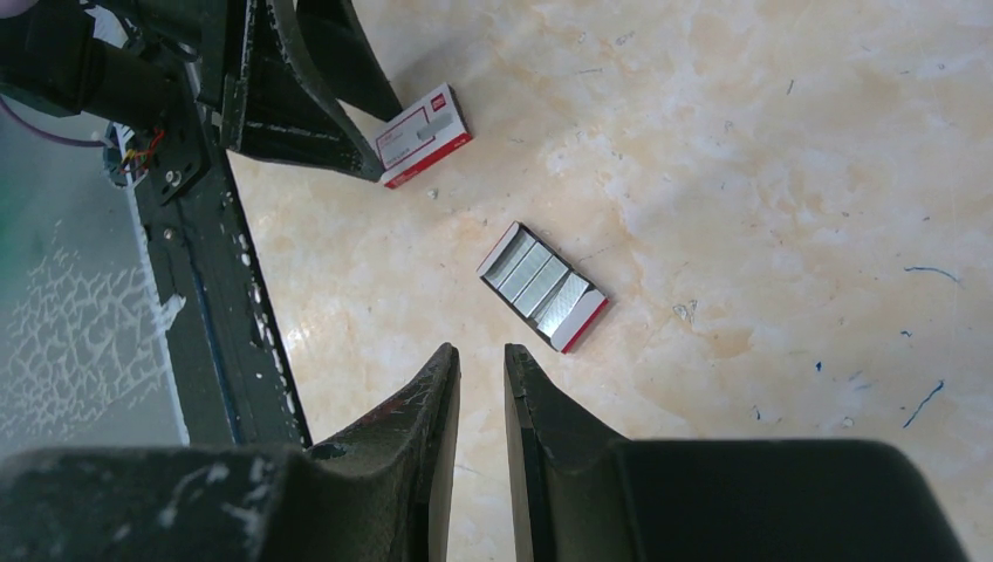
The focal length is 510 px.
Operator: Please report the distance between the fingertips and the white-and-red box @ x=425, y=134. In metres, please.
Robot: 0.216
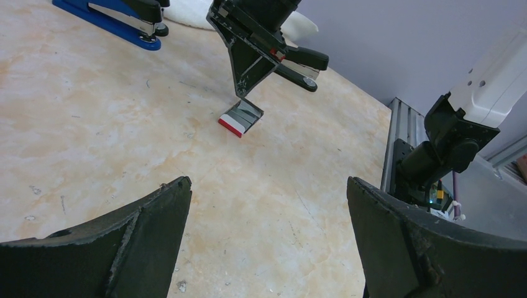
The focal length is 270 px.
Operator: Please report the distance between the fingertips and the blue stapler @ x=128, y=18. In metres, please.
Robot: 0.373
